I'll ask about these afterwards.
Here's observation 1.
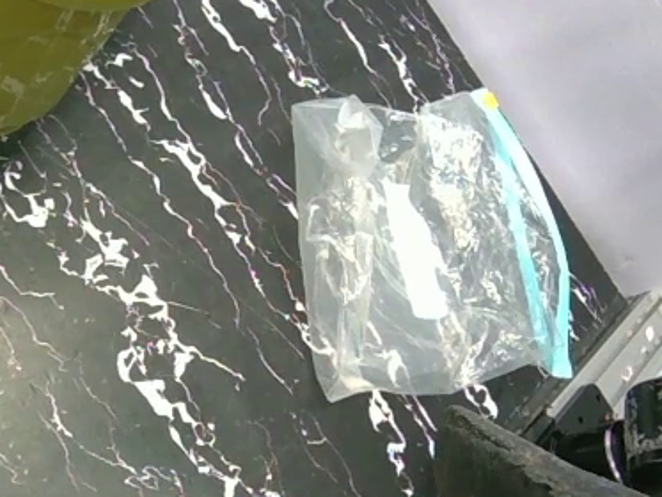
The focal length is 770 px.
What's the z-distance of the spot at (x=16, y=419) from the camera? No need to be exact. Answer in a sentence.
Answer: Measured from the camera, the spot at (x=16, y=419) is 0.40 metres away.
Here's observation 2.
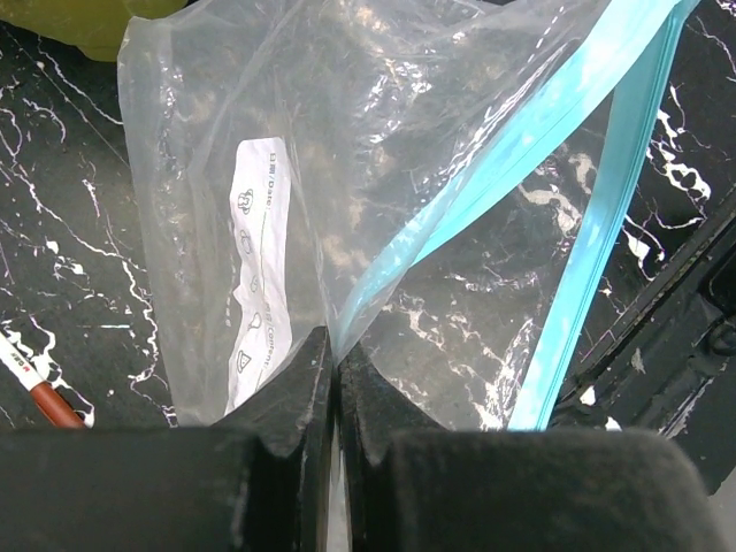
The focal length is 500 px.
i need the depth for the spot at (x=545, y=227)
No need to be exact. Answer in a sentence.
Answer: The camera is separated from the spot at (x=545, y=227) by 0.37 metres.
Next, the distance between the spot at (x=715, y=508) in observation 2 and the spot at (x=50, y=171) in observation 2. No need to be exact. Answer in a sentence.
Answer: The direct distance between the spot at (x=715, y=508) in observation 2 and the spot at (x=50, y=171) in observation 2 works out to 0.52 metres.
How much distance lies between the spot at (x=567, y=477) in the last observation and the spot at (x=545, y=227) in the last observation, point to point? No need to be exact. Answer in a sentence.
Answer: distance from the spot at (x=567, y=477) in the last observation to the spot at (x=545, y=227) in the last observation is roughly 0.36 metres
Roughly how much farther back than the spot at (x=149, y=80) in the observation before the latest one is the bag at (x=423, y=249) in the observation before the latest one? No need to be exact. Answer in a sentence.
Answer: Behind the spot at (x=149, y=80) in the observation before the latest one, at a greater camera distance, sits the bag at (x=423, y=249) in the observation before the latest one, by 0.11 metres.
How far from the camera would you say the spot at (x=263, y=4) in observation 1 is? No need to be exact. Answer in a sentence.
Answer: The camera's distance to the spot at (x=263, y=4) in observation 1 comes out to 0.68 metres.
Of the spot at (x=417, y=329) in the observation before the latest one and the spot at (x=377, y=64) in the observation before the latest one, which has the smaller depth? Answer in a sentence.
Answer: When the spot at (x=417, y=329) in the observation before the latest one and the spot at (x=377, y=64) in the observation before the latest one are compared by distance to the camera, the closer is the spot at (x=417, y=329) in the observation before the latest one.
